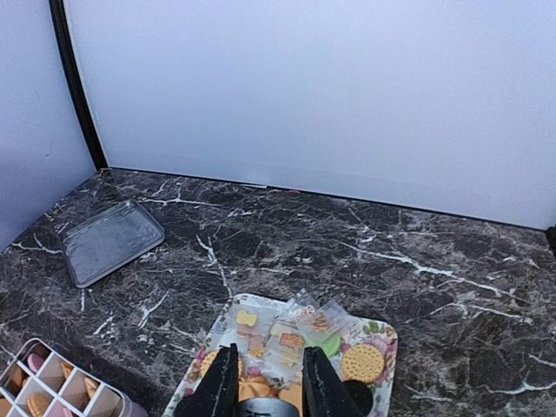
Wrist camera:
### how far apart the spot at pixel (457,155) and the spot at pixel (397,26)
Use centimeters.
24.2 cm

### Which lies at a shorter distance from the camera: the spot at pixel (362,20) or the spot at pixel (43,187)?
the spot at pixel (362,20)

### How far does the spot at pixel (457,155) lie from the point of view of this shot? Use centimeters.
44.7 cm

### Length of the straight line joining the spot at pixel (458,107) and the spot at pixel (179,60)? Use centimeters.
52.9 cm

### Measure the straight-line distance from the spot at pixel (486,353) to the spot at pixel (362,20). Use centimeters.
49.9 cm

### What's the z-distance of the spot at pixel (397,26) from the camera? Use centimeters.
36.9 cm

